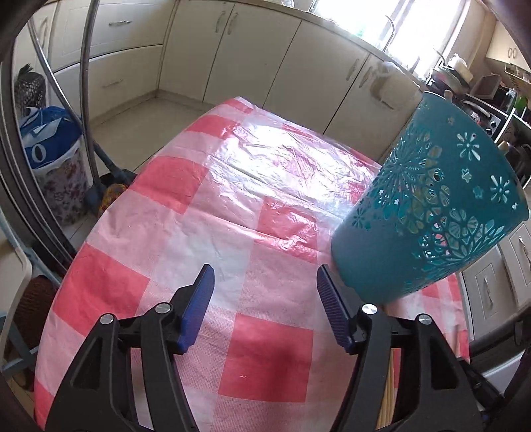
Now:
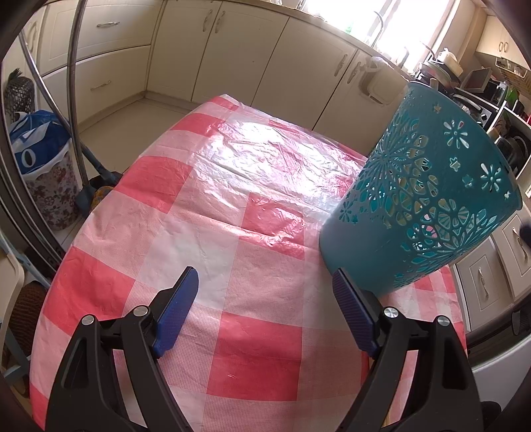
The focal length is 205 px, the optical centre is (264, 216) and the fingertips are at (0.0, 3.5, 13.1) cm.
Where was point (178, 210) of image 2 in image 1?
[194, 211]
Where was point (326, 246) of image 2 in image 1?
[338, 251]
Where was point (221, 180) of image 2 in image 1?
[237, 183]
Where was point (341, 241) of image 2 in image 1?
[354, 246]
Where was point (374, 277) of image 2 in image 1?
[383, 283]
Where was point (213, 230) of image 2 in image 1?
[229, 232]
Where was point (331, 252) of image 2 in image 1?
[342, 257]
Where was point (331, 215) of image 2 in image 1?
[344, 221]
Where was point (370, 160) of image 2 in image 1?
[384, 168]
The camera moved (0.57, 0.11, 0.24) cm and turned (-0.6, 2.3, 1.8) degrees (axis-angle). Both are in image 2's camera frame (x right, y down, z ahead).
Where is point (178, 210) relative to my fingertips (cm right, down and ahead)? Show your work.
Same point in image 1: (194, 211)
Lens distortion: small
With the camera's turn undone = (194, 211) rotated by (0.6, -2.3, -1.8) degrees = (185, 211)
Parallax in x = 185 - 178 = 7 px, too small to triangulate
Estimated depth ≈ 14.7 cm
Right of the camera ≈ -6.6 cm
Down from the camera ≈ -0.4 cm
Offset = (right, down, depth) - fingertips = (-6.6, -0.4, 14.7) - (0.0, 3.5, 13.1) = (-6.6, -3.9, 1.6) cm
If I closed now, would that point be between the fingertips? no
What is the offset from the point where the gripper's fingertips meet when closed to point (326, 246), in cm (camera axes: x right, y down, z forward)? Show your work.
Same point in image 1: (338, 251)
Lens distortion: small
With the camera's turn undone = (338, 251) rotated by (0.6, -2.3, -1.8) degrees = (330, 246)
Parallax in x = 330 - 326 = 4 px, too small to triangulate
Estimated depth ≈ 17.2 cm
Right of the camera ≈ 5.5 cm
Down from the camera ≈ 2.6 cm
Offset = (right, down, depth) - fingertips = (5.5, 2.6, 17.2) - (0.0, 3.5, 13.1) = (5.5, -0.9, 4.1) cm
If I closed now, would that point be between the fingertips? no
